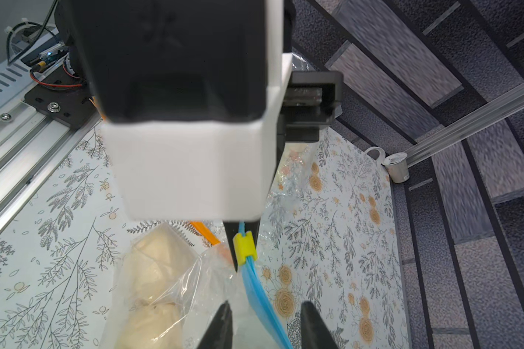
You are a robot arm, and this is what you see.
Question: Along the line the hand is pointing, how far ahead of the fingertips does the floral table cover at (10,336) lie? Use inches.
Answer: 3.4in more.

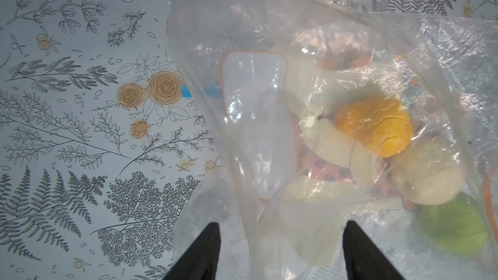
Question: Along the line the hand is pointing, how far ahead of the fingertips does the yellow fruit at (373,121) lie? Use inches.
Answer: 5.8in more.

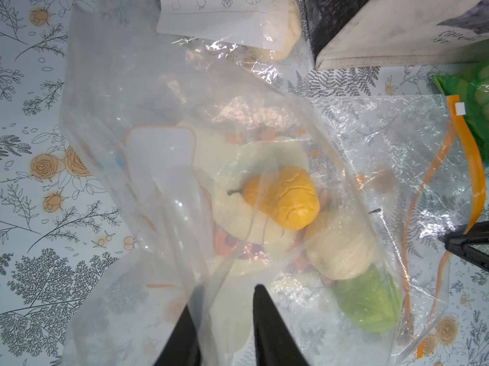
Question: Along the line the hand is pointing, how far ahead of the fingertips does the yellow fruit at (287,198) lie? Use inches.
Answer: 4.9in more.

